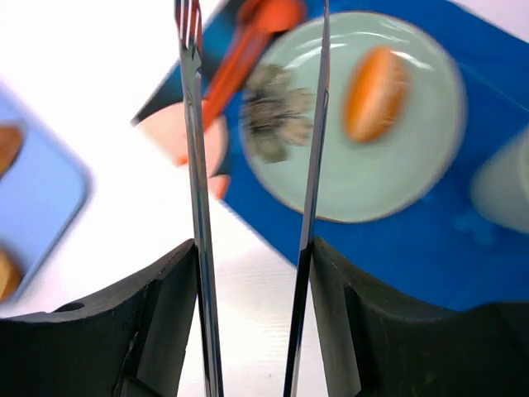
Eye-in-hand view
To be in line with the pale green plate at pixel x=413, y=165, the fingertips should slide 0.138 m right.
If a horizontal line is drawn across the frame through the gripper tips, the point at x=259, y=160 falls above it.
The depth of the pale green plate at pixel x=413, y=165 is 0.291 m.
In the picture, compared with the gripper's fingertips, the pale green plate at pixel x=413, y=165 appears higher.
